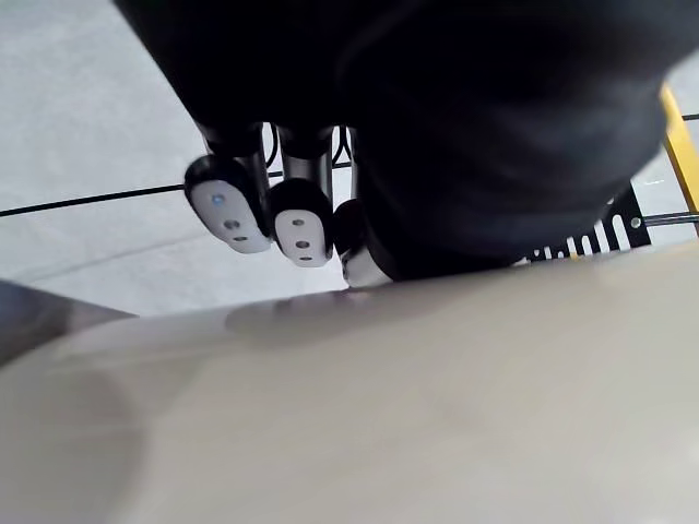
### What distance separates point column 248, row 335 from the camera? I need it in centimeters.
~6.8 cm

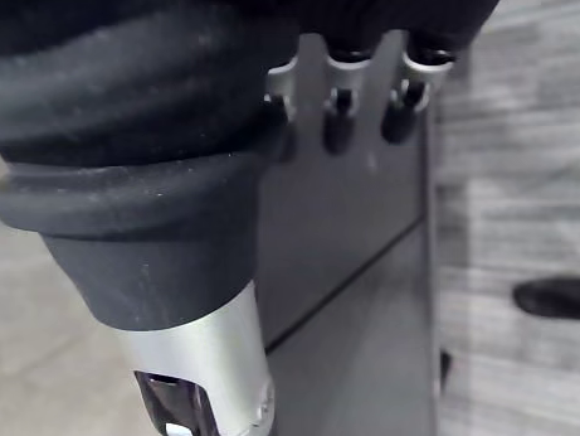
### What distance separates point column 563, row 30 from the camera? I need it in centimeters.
~49.4 cm

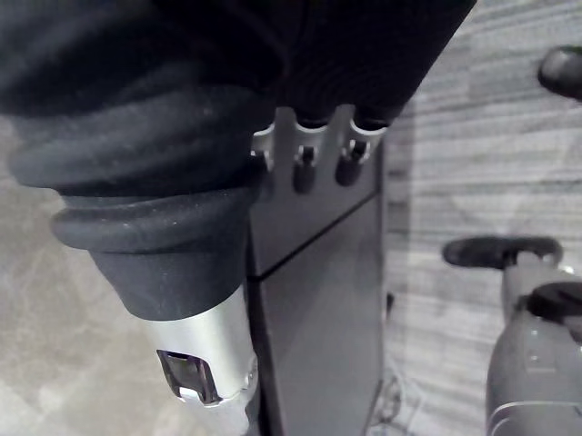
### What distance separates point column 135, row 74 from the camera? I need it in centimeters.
~4.1 cm

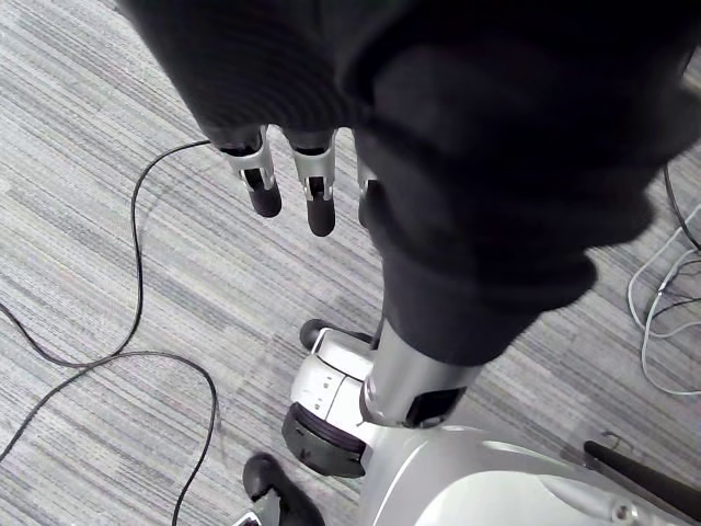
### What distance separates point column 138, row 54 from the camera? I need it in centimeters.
~60.4 cm

